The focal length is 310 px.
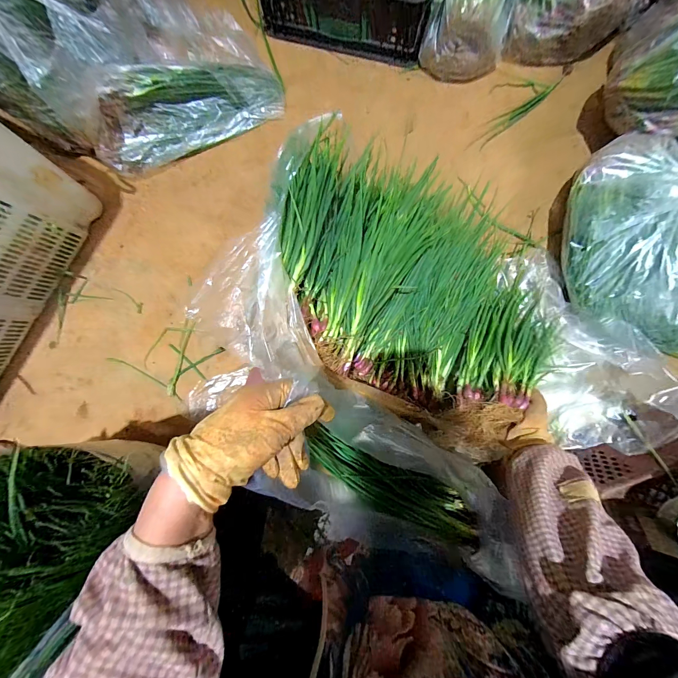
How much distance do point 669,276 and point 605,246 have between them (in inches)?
4.34

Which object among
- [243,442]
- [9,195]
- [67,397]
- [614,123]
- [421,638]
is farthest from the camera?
[67,397]

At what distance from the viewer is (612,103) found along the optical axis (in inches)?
23.84

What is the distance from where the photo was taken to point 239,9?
2.453 feet

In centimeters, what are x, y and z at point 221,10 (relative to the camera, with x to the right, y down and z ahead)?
(-27.6, -77.4, 73.5)

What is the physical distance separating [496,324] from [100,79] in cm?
89.9

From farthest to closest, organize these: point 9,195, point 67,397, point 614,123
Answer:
point 67,397, point 614,123, point 9,195

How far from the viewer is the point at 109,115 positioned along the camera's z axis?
663 millimetres

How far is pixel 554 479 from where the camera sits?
370 millimetres

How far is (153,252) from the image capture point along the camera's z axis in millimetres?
745

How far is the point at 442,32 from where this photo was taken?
657 millimetres

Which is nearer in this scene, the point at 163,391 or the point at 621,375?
the point at 621,375

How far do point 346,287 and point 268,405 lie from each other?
29.9 cm

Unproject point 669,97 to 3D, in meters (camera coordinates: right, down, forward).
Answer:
(0.560, -0.409, 0.529)

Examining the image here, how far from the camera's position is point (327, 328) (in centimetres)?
47.7

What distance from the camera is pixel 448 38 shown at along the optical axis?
25.64 inches

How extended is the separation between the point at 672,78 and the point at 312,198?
0.626 m

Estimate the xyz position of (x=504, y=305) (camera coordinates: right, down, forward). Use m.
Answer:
(0.335, -0.067, 0.634)

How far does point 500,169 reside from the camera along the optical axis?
72.6 centimetres

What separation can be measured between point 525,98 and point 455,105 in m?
0.156

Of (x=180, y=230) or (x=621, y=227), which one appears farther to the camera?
(x=180, y=230)

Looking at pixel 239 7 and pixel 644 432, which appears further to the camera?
pixel 239 7

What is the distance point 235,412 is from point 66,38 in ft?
2.520
